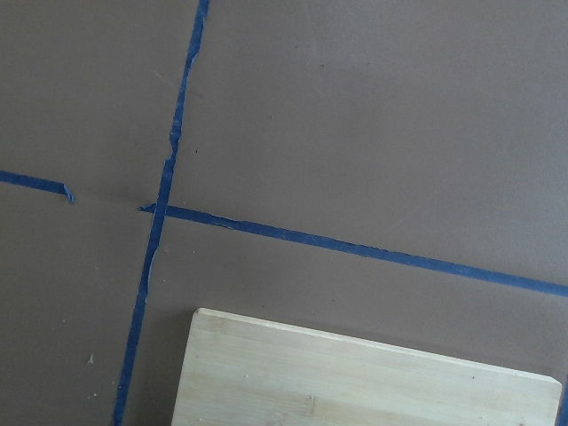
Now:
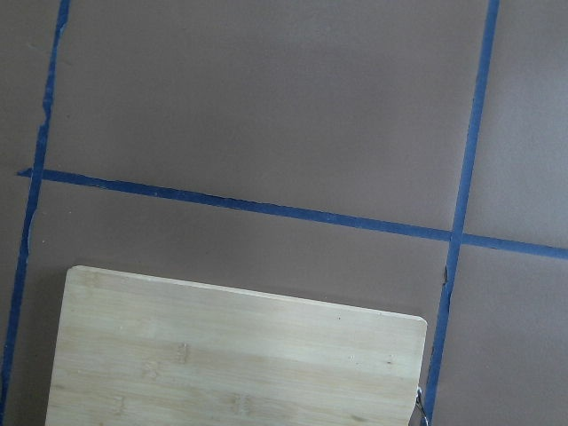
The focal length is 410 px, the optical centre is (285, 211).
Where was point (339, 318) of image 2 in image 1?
[473, 376]
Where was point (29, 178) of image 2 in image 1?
[152, 214]
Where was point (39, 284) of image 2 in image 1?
[158, 325]
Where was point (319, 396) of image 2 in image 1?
out of view
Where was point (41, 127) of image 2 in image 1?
[167, 161]
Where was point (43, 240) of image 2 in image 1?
[164, 280]
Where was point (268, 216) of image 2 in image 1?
[399, 265]
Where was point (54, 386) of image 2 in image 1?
out of view
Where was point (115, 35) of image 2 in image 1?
[250, 69]
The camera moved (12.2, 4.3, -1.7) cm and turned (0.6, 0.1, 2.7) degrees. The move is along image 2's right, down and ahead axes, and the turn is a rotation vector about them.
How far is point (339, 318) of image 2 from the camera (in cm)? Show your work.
Same point in image 1: (473, 376)
Lens distortion: small
Corrected for the turn = (473, 376) rotated by (-0.6, -0.1, -2.7) degrees = (481, 372)
Shift in x = 481 - 339 = 142 px
Pixels from centre = 481 - 285 = 196 px
Depth = (focal length * move right - pixels from centre * move ahead) / shift = (410 * 12.2 - 196 * (-1.7)) / 142 = (5002 - (-333.2)) / 142 = 5335.2 / 142 = 37.6 cm
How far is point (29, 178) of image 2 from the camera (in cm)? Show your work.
Same point in image 1: (152, 214)
Lens distortion: small
Corrected for the turn = (152, 214) rotated by (-0.6, -0.1, -2.7) degrees = (152, 225)
Shift in x = 152 - 29 = 123 px
Pixels from centre = 152 - 285 = -133 px
Depth = (focal length * move right - pixels from centre * move ahead) / shift = (410 * 12.2 - (-133) * (-1.7)) / 123 = (5002 - 226.1) / 123 = 4775.9 / 123 = 38.8 cm
